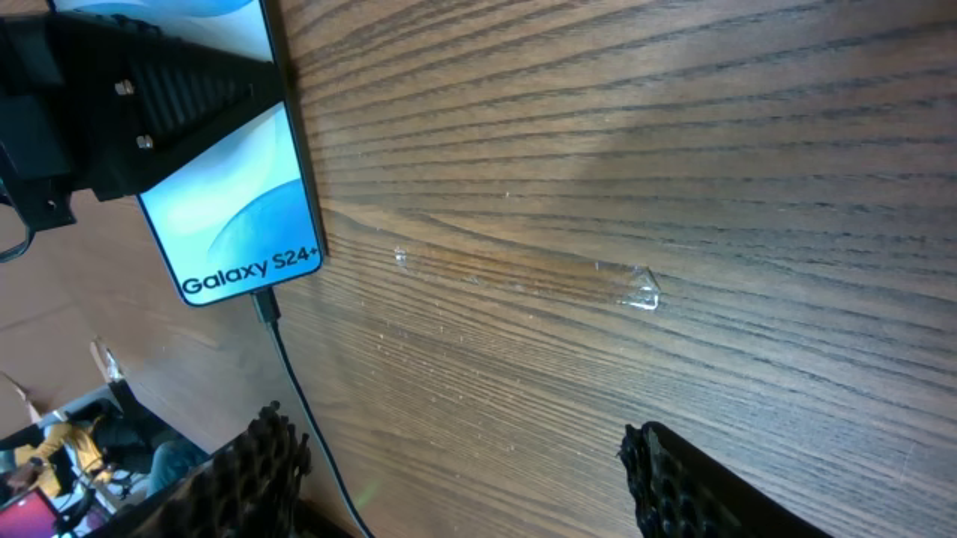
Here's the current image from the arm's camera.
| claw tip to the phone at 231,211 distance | 8 inches |
